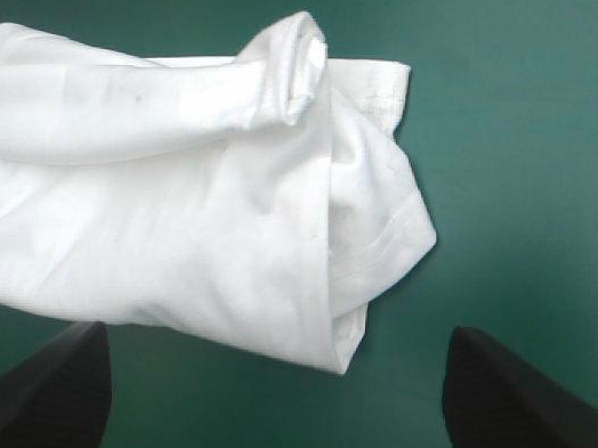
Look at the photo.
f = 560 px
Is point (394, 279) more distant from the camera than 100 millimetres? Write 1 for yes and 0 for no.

1

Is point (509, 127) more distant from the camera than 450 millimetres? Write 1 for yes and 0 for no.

0

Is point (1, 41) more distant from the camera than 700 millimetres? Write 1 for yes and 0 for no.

0

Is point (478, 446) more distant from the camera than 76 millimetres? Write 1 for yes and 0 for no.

1

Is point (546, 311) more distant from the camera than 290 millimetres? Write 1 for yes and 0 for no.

0

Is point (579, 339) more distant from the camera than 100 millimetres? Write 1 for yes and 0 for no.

1

